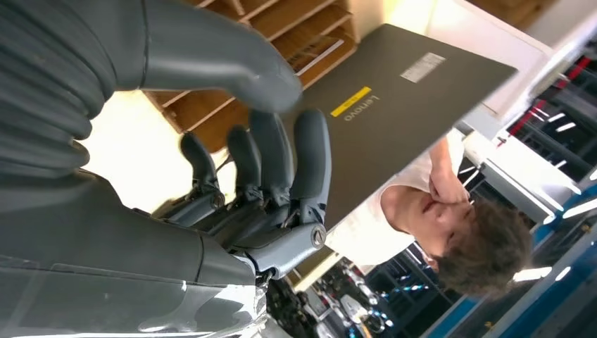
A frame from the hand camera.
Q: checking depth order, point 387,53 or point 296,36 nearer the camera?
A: point 296,36
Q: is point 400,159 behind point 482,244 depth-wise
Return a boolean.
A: false
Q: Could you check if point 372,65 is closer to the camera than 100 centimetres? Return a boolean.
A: true
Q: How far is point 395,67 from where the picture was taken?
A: ~46.9 centimetres
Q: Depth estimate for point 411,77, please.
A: ~44.7 centimetres
